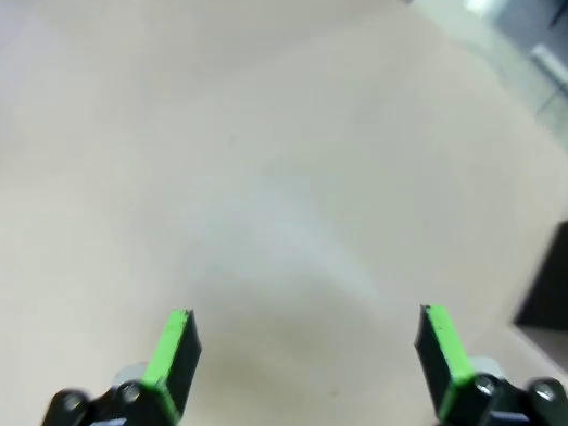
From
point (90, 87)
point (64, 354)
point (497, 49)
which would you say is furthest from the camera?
point (497, 49)

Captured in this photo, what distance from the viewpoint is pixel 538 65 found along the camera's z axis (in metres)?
1.411

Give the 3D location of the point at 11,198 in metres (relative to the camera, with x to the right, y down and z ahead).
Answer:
(-0.211, -0.012, 0.256)

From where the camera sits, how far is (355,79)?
30.3 cm

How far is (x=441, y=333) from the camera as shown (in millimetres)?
113

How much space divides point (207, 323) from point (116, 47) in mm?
226

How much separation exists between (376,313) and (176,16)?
28.3 cm

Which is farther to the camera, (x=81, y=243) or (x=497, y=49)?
(x=497, y=49)

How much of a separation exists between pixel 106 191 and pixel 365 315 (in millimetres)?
209

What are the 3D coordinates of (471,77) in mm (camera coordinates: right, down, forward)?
(171, -125, 321)

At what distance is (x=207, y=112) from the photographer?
0.284 meters

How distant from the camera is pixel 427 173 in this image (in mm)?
301

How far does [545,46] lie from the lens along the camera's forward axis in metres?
1.440

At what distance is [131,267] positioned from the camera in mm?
263

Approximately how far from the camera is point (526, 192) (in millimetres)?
313

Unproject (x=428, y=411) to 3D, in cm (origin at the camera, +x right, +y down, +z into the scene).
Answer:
(11.6, 15.9, 27.7)

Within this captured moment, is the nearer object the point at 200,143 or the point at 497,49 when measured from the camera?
the point at 200,143

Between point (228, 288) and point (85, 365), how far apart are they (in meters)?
0.123

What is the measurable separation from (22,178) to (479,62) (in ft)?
1.337

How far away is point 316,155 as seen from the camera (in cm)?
29.0

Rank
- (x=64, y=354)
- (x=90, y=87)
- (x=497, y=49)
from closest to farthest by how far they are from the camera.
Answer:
1. (x=64, y=354)
2. (x=90, y=87)
3. (x=497, y=49)

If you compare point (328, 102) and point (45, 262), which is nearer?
point (45, 262)

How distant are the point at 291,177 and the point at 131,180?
0.380 feet
